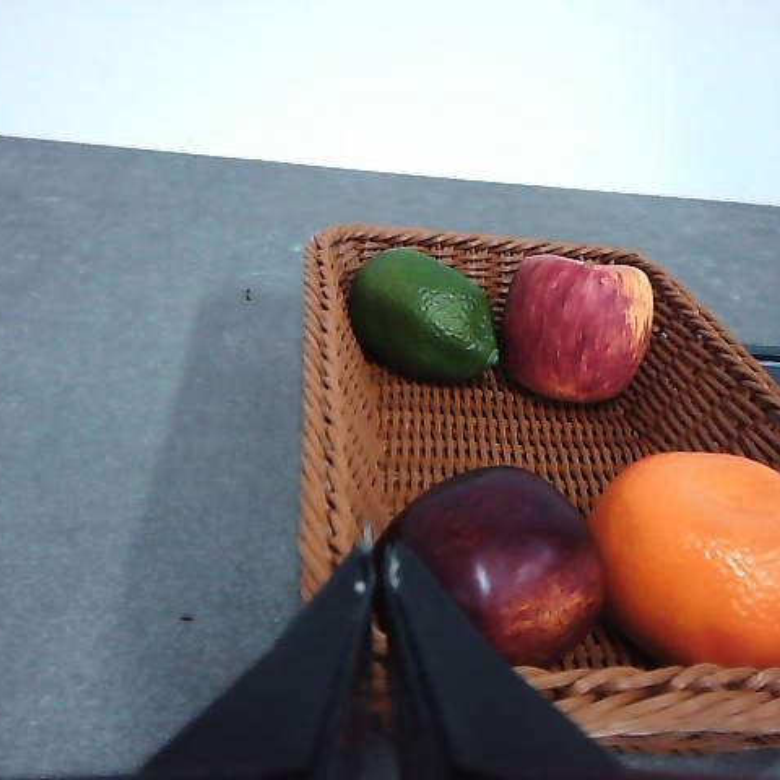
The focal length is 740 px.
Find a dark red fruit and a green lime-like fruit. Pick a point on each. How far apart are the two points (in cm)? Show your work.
Dark red fruit: pixel (496, 559), depth ~ 19.8 cm
Green lime-like fruit: pixel (421, 314), depth ~ 34.8 cm
Difference in the image plane ~ 8.2 cm
Depth difference = 34.8 - 19.8 = 15.0 cm
Distance = sqrt(difference in the image plane**2 + depth difference**2) = sqrt(8.2**2 + 15.0**2) = 17.1 cm
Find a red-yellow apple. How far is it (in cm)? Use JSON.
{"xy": [577, 329], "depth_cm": 33.5}
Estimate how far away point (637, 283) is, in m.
0.347
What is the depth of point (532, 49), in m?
0.659
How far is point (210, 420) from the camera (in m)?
0.347
